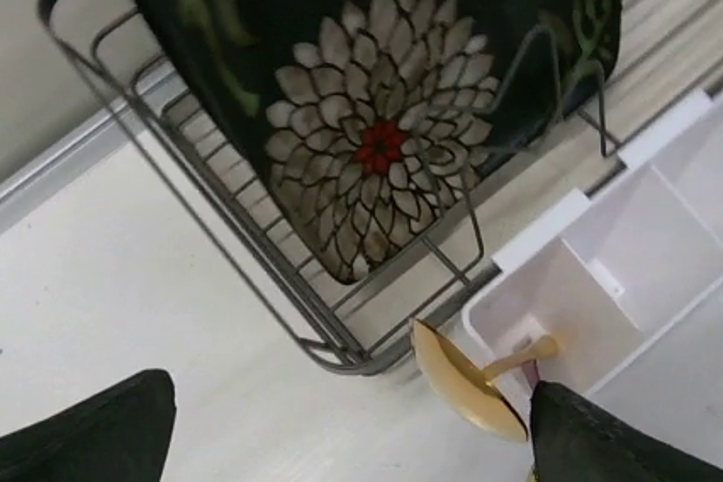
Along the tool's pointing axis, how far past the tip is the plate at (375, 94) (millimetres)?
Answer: 175 mm ahead.
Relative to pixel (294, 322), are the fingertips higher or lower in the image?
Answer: The fingertips are lower in the image.
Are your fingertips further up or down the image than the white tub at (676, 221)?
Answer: In the image, the fingertips appear further down.
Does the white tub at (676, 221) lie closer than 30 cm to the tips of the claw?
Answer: yep
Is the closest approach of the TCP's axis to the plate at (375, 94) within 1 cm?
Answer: nope
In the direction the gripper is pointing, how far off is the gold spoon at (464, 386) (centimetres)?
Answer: 0.7 cm.
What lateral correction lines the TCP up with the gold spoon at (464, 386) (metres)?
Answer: Probably 0.027 m right.
